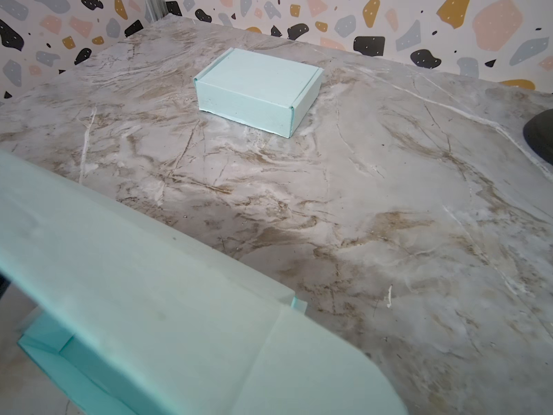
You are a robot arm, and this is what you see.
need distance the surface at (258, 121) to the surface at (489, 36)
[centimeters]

38.6 cm.

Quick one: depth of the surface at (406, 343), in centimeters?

18.7 cm.

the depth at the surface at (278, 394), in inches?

2.5 in.

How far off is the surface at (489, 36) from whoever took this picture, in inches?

15.1 in.

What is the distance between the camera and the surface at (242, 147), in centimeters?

30.3 cm.

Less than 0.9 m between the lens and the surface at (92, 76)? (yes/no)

Yes.

